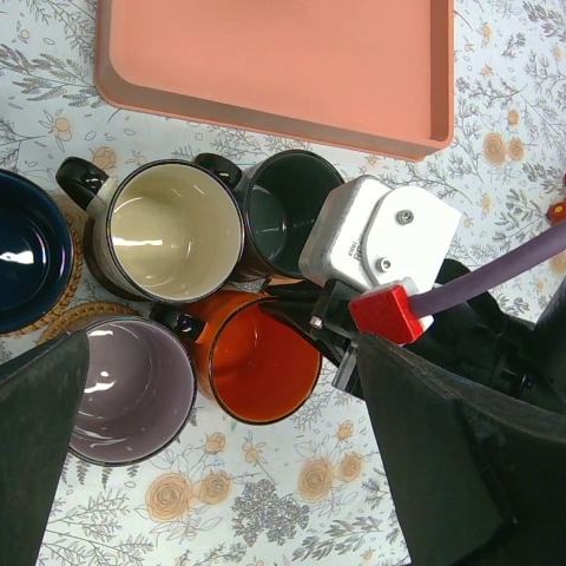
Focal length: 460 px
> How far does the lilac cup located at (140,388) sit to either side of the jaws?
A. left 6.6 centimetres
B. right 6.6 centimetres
A
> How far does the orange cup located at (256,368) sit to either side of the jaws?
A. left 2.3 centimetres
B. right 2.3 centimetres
B
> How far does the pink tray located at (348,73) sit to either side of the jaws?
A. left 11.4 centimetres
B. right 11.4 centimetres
B
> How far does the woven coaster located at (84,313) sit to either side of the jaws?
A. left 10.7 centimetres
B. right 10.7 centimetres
A
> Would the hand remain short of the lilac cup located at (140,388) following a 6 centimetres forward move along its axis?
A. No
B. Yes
B
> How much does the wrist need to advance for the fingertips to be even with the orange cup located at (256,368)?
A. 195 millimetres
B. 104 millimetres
B
